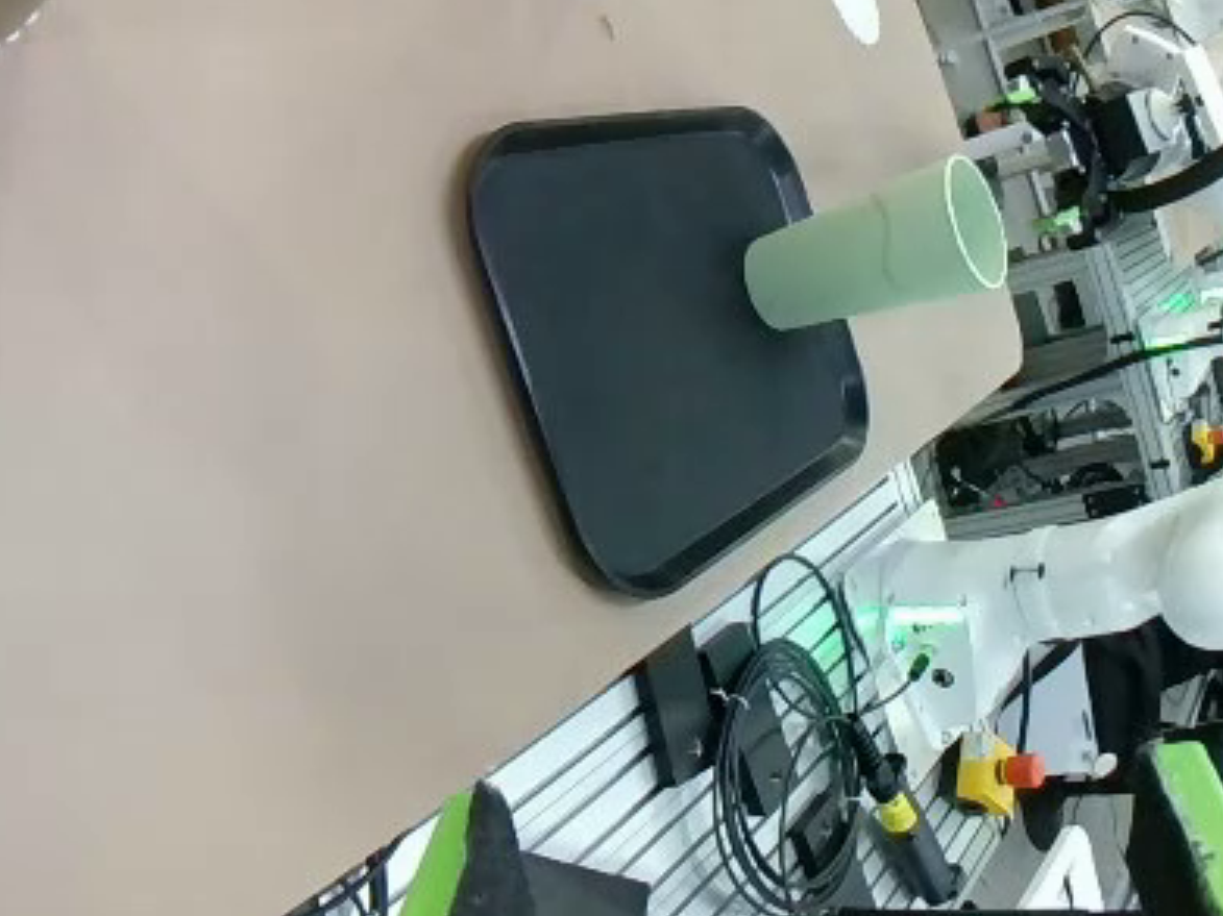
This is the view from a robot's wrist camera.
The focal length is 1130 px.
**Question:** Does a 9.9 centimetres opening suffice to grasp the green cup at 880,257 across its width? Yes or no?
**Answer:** Yes.

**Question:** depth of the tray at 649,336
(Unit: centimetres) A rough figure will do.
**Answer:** 65 centimetres.

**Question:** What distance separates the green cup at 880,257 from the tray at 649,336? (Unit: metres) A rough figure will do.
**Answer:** 0.16 metres.

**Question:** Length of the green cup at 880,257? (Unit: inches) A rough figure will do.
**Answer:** 7 inches.

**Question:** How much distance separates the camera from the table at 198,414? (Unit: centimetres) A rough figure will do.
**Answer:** 41 centimetres.

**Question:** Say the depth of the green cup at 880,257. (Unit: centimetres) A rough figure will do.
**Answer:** 70 centimetres.

